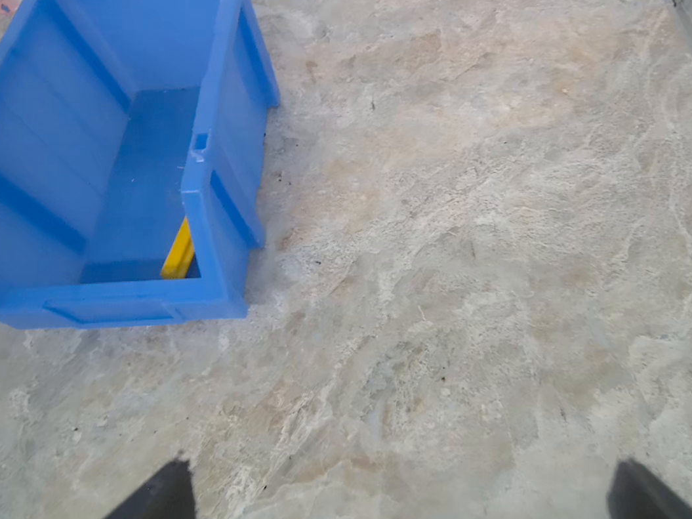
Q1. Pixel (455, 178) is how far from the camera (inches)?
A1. 14 in

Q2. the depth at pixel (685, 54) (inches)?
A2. 15 in

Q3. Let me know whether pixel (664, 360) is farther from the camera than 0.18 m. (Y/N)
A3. Y

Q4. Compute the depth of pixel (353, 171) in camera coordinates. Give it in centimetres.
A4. 38 cm

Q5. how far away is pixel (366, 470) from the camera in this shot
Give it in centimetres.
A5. 28 cm

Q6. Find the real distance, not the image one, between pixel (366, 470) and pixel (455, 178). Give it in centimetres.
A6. 22 cm

